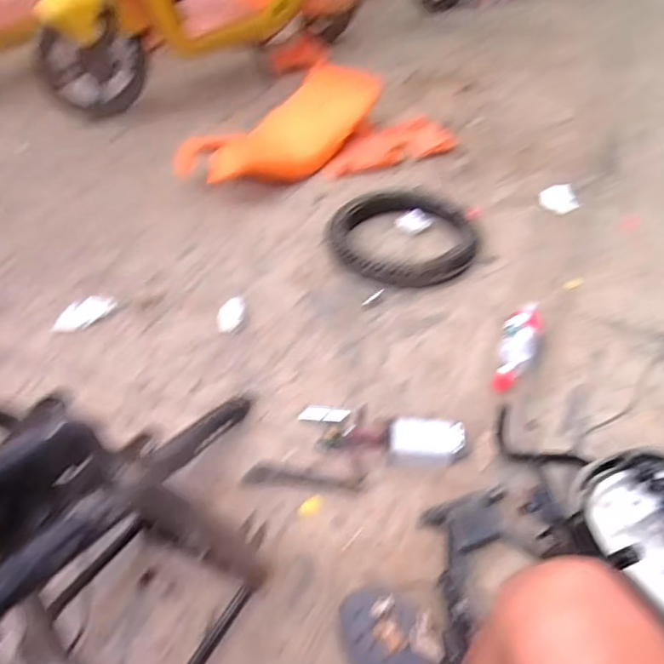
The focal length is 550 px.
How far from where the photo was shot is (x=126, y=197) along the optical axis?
1.700 meters

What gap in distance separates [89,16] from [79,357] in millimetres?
1239

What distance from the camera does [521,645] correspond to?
1.120ft

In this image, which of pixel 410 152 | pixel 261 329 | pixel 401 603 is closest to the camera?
pixel 401 603

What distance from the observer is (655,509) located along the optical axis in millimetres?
827

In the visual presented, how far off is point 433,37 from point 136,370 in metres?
2.050

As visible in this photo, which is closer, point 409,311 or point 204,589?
point 204,589

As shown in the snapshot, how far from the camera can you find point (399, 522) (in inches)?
34.71

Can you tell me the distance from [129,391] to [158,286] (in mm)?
295

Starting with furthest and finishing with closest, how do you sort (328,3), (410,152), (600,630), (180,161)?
(328,3) > (410,152) > (180,161) > (600,630)

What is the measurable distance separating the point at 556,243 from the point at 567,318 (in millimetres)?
235

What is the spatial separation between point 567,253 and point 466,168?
45.4 centimetres

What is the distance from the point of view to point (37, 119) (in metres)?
2.000

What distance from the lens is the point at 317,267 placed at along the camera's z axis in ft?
4.333

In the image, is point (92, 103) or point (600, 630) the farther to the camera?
point (92, 103)

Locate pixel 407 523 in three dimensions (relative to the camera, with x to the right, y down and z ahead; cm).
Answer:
(12.0, 30.4, 88.2)

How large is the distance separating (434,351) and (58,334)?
806 millimetres

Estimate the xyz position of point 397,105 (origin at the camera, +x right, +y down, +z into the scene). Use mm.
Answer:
(243, -846, 2064)

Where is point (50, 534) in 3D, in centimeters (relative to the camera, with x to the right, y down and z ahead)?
(-19.5, 14.0, 38.4)

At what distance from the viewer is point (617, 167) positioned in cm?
154.2

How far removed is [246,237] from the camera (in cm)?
139.8

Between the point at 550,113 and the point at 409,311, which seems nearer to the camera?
the point at 409,311

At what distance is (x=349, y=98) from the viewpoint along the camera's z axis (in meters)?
1.606
